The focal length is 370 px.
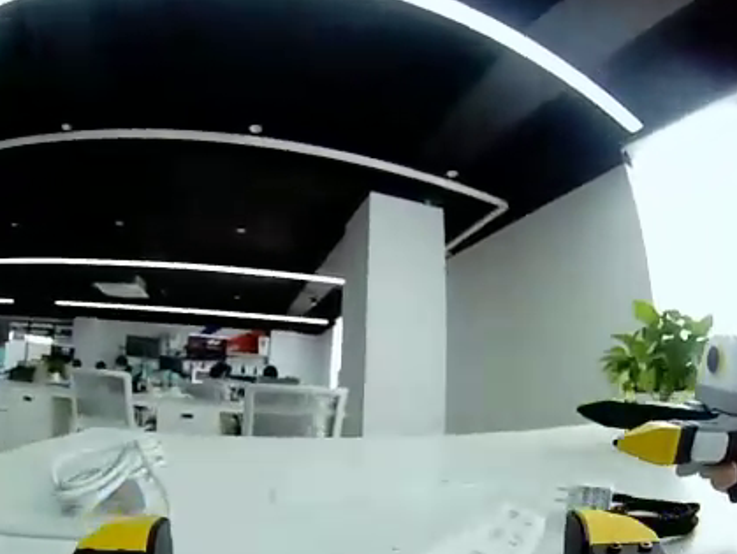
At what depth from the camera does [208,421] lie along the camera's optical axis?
194.6 cm

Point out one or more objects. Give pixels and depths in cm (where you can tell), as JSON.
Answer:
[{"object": "potted plant", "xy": [665, 359], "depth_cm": 64.6}, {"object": "coiled white cable", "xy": [101, 472]}, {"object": "white desk", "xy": [255, 512], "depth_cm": 30.7}, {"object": "charger", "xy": [591, 498], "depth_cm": 27.1}, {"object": "black cable", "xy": [665, 514]}]

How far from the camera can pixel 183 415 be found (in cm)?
192.4

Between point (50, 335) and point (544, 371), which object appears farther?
point (50, 335)

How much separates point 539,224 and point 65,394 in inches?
148.58

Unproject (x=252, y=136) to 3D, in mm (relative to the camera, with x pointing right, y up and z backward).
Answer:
(-823, 1058, -2505)

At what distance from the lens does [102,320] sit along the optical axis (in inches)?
180.71

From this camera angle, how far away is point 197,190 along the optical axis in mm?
3144

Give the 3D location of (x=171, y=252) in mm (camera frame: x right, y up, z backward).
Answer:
(-2421, 396, -4178)

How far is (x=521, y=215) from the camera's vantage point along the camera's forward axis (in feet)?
10.534

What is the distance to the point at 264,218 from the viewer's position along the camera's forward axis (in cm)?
370.4

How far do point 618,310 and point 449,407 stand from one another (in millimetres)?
2200

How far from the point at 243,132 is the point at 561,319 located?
2756 mm

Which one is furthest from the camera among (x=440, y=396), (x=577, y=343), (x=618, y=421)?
(x=440, y=396)

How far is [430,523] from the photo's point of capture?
0.986 feet

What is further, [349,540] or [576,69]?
[576,69]

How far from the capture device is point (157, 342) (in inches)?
182.58

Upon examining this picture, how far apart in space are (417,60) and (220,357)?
4.287m
